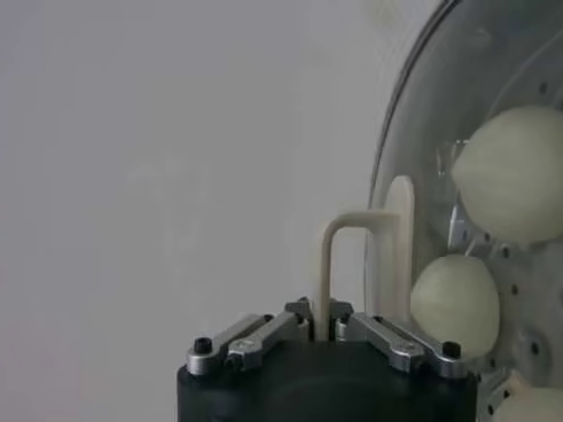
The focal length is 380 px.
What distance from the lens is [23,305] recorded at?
1.623 ft

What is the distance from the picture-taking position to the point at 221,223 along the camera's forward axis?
0.500 m

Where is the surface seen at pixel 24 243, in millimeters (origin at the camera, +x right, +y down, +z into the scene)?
(-327, 42, 495)

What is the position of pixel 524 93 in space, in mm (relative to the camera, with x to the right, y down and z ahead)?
(152, -73, 226)

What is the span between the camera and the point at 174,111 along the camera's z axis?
1.624 feet

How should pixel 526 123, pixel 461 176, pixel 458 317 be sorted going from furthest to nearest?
pixel 458 317
pixel 461 176
pixel 526 123

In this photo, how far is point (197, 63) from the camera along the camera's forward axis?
0.496 metres

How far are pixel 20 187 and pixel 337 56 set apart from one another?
0.445m

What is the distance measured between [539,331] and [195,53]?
0.475 meters

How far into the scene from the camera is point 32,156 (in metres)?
0.495

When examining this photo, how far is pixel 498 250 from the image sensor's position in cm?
25.0

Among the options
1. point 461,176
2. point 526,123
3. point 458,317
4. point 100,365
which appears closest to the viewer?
point 526,123

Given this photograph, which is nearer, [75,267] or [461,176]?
[461,176]

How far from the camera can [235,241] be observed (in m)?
0.502

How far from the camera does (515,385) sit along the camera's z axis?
22.6 cm

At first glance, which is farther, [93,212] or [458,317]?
[93,212]

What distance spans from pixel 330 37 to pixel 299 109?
0.107m

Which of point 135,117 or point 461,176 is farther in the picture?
point 135,117

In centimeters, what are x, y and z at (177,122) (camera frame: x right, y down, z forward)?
(-13.4, -11.5, 49.5)

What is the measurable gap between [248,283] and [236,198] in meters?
0.113

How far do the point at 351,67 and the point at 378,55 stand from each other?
0.042 m

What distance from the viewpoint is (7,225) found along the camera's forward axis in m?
0.495

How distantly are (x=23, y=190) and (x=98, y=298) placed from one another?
0.166 metres
